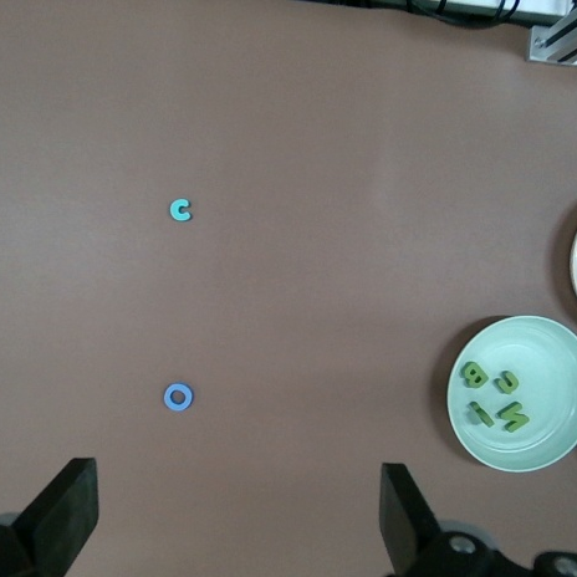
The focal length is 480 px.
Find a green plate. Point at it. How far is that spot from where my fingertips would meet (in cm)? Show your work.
Where the fingertips would meet: pixel (239, 485), depth ~ 16.4 cm
Green plate: pixel (524, 379), depth ~ 61.6 cm
Ahead = object depth - fingertip depth = 61.6 - 16.4 = 45.2 cm
Right of the fingertips ~ 33.7 cm
Down from the fingertips ~ 3.6 cm
Total distance = sqrt(ahead**2 + right**2 + down**2) = sqrt(45.2**2 + 33.7**2 + 3.6**2) = 56.5 cm
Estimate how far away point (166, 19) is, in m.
0.550
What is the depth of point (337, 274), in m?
0.588
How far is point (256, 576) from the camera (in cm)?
60.2
